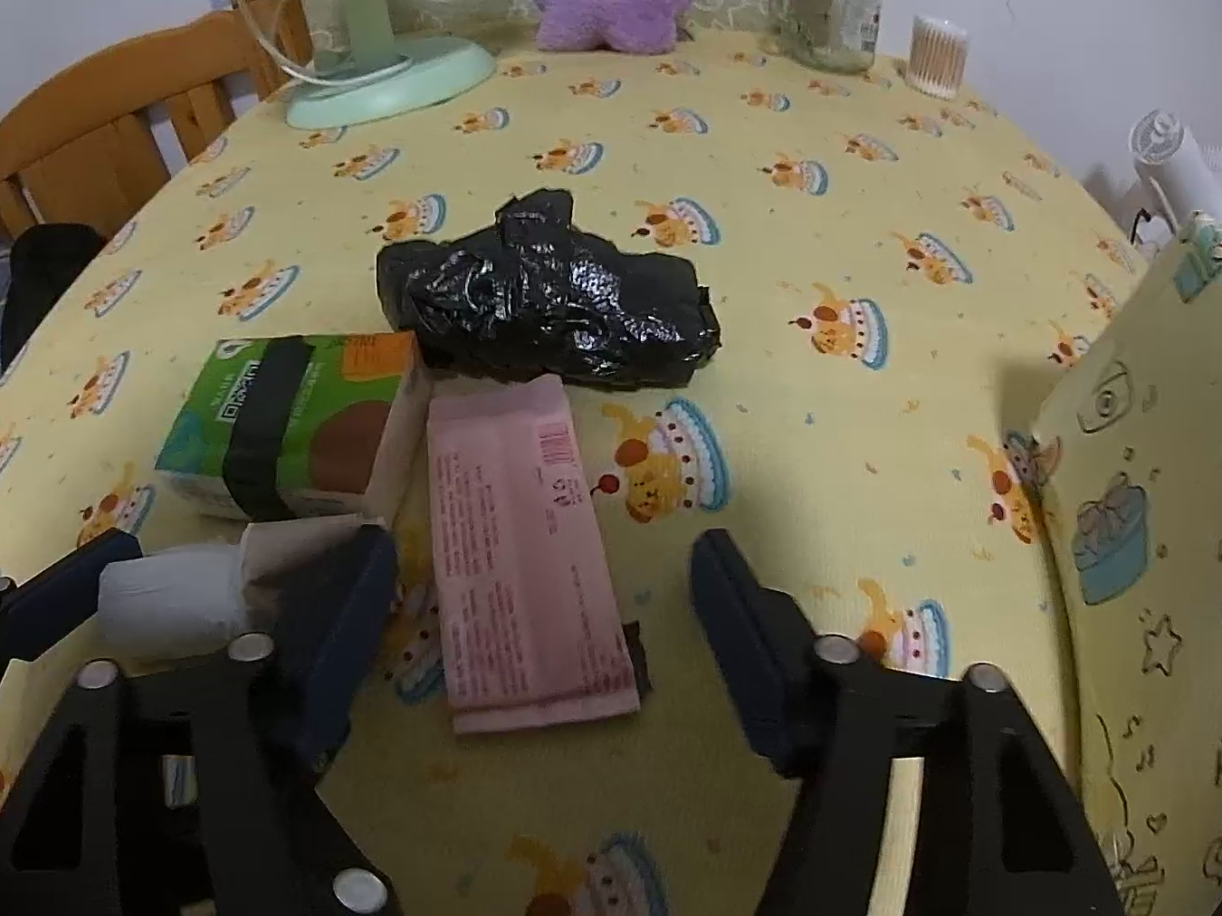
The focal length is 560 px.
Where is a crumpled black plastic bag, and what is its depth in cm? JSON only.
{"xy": [548, 310], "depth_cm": 14.5}
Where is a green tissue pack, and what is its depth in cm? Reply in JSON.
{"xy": [284, 416], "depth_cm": 13.3}
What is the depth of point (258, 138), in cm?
35.2
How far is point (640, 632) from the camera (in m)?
0.115
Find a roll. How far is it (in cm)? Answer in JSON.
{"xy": [171, 600], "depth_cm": 10.4}
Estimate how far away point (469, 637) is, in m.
0.111
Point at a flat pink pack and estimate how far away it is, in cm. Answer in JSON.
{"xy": [521, 545], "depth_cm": 12.3}
